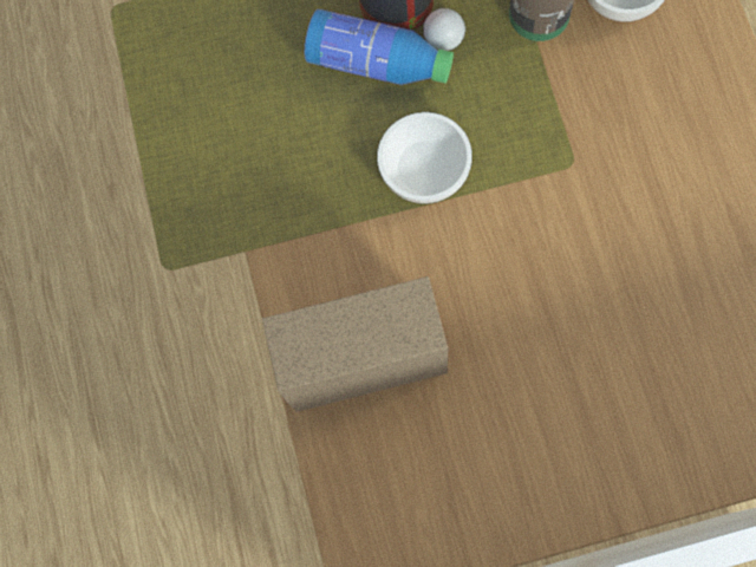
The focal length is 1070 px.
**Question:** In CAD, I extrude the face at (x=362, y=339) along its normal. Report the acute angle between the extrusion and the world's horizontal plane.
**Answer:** 90°

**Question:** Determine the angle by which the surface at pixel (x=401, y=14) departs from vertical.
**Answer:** 0°

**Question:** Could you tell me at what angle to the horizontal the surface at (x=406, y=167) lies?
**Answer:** 0°

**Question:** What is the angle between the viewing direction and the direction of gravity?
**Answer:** 16°

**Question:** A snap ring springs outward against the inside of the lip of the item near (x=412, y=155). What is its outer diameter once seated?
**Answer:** 3 inches

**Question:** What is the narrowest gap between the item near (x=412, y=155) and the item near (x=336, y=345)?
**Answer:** 4 inches

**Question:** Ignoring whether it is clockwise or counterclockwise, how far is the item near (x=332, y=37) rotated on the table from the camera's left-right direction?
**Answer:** 16°

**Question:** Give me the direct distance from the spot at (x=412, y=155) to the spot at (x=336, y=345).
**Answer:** 10 inches

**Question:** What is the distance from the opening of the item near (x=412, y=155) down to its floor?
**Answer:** 1 inch

